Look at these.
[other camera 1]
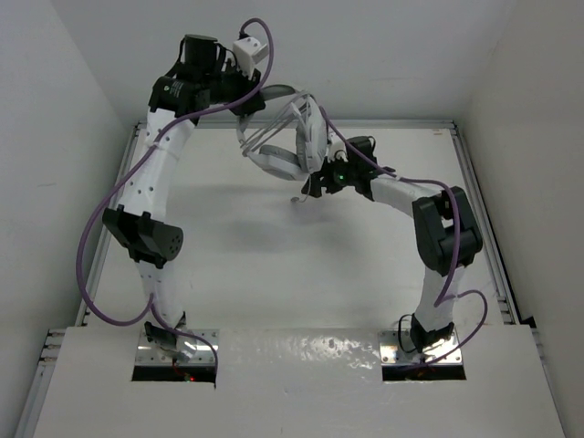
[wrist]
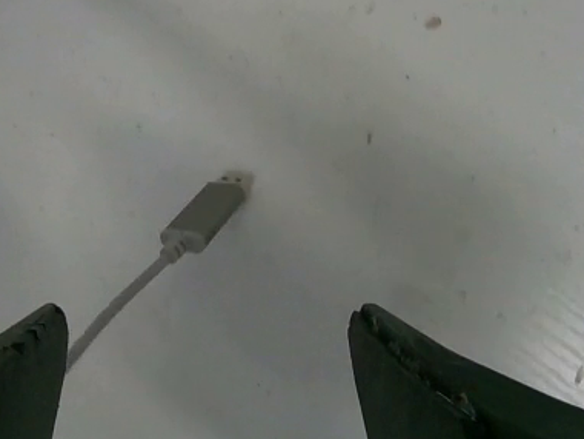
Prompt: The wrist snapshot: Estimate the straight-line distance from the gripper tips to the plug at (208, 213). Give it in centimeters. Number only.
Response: 8.1

